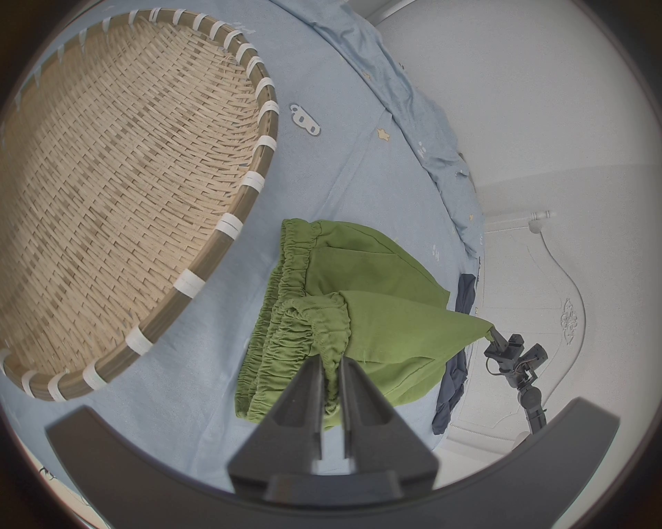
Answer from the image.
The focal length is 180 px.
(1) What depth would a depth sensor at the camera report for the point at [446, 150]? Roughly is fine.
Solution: 0.45 m
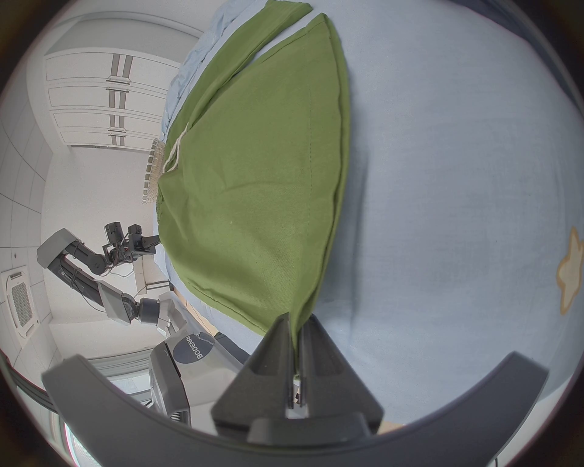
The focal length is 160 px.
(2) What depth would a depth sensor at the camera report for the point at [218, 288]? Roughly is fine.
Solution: 0.15 m
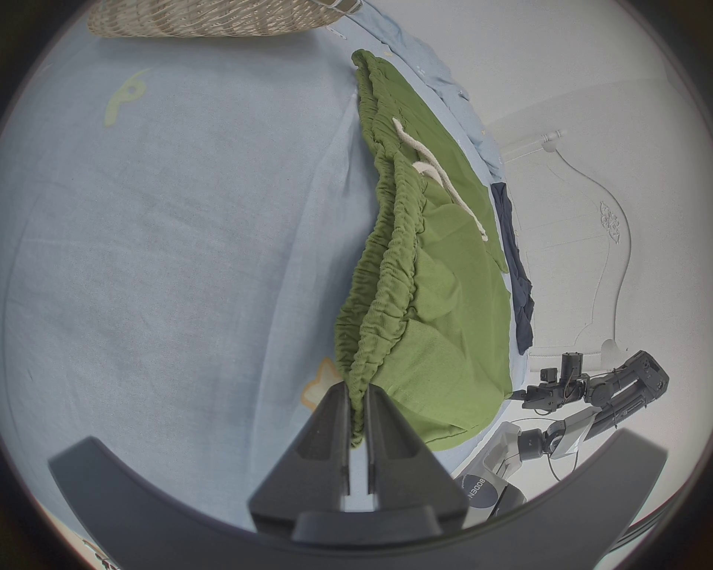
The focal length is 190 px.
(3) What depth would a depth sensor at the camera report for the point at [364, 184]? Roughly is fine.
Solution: 0.13 m
